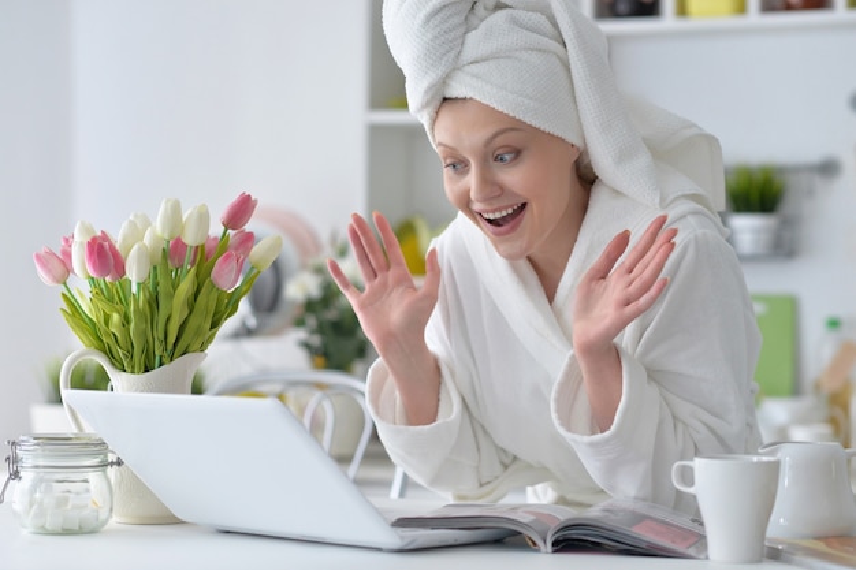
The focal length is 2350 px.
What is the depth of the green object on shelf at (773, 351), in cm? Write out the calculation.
Endpoints: (774, 293), (777, 396)
True size ≈ 23.3 cm
Apparent size = √((777 - 774)² + (396 - 293)²) = 103 px
Distance from the camera = focal length × true size / apparent size = 2350 × 23.3 / 103 = 531.6 cm
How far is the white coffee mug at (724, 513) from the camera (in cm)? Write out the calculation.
Endpoints: (671, 476), (779, 476)
True size ≈ 10.9 cm
Apparent size = 779 - 671 = 108 px
Distance from the camera = focal length × true size / apparent size = 2350 × 10.9 / 108 = 237.2 cm
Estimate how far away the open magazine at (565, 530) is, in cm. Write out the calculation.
Endpoints: (392, 521), (704, 532)
True size ≈ 32.5 cm
Apparent size = √((704 - 392)² + (532 - 521)²) = 312 px
Distance from the camera = focal length × true size / apparent size = 2350 × 32.5 / 312 = 244.8 cm
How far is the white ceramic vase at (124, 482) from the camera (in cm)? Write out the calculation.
Endpoints: (181, 356), (180, 522)
True size ≈ 18.6 cm
Apparent size = √((181 - 180)² + (522 - 356)²) = 166 px
Distance from the camera = focal length × true size / apparent size = 2350 × 18.6 / 166 = 263.3 cm
